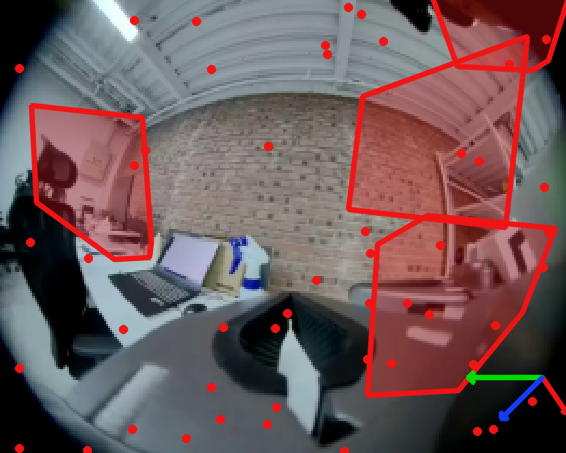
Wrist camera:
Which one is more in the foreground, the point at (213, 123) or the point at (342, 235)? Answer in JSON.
{"answer": "point at (342, 235)"}
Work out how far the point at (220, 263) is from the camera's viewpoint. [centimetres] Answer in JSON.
{"answer_cm": 59.1}
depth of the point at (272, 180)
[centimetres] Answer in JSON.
{"answer_cm": 86.9}
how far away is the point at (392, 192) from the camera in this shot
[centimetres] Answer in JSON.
{"answer_cm": 77.6}
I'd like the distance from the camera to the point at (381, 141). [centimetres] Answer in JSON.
{"answer_cm": 83.4}
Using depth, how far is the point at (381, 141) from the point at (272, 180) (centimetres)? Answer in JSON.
{"answer_cm": 95.2}
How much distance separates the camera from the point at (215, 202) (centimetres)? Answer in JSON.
{"answer_cm": 89.0}
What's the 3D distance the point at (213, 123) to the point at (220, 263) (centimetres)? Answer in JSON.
{"answer_cm": 131.8}
